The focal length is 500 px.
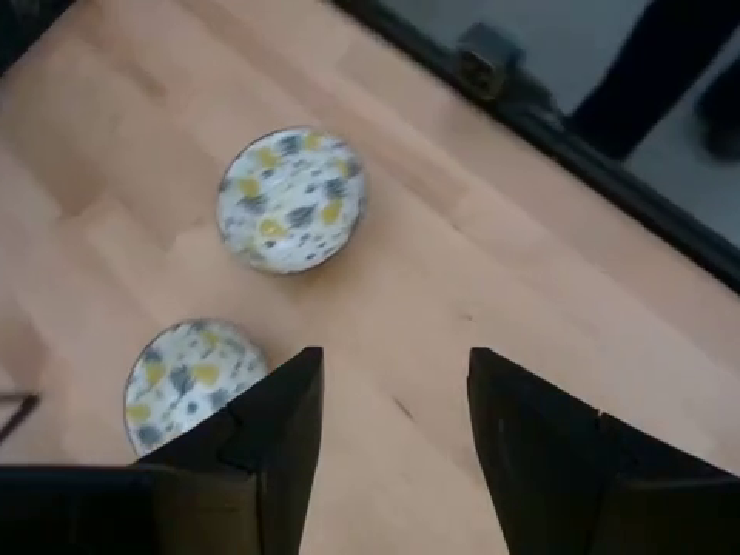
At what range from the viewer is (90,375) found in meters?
0.442

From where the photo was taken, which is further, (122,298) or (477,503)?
(122,298)

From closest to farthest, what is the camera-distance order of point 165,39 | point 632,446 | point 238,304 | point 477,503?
point 632,446
point 477,503
point 238,304
point 165,39

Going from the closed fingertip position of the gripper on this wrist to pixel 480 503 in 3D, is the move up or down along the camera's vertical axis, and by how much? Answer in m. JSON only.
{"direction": "down", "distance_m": 0.154}

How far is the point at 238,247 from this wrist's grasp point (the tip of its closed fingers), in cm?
30.5

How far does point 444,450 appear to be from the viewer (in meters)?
0.395

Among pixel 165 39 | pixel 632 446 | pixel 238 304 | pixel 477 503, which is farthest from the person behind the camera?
pixel 165 39

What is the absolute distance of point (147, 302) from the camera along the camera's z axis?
45.1cm

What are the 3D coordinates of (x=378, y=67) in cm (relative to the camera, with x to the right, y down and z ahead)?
(0.8, -19.9, 47.3)

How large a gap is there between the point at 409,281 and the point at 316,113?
184mm

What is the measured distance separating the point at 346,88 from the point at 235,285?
212mm

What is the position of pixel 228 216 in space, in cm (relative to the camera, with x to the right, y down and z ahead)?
(-11.4, -4.9, 40.1)

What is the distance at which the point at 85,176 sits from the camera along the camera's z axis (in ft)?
1.612

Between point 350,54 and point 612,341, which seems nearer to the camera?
point 612,341

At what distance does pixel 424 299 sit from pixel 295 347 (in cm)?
11.7

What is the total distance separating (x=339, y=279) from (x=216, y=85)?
9.42 inches

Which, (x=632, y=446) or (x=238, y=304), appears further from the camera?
(x=238, y=304)

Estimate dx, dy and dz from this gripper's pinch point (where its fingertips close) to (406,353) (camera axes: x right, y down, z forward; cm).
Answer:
(2.3, 4.3, 30.4)

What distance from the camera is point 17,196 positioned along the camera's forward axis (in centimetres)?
49.8

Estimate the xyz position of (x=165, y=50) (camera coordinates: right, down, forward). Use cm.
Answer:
(-21.3, -23.7, 51.2)

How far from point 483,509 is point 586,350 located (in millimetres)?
148

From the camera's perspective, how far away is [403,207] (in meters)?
0.439

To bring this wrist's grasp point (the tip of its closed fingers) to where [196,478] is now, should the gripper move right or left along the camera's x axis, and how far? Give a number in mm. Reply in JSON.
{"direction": "left", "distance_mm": 20}

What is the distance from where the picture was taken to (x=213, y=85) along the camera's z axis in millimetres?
494

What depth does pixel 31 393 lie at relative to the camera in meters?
0.447

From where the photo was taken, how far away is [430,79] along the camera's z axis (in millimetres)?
463

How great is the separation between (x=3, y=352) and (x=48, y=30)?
0.358m
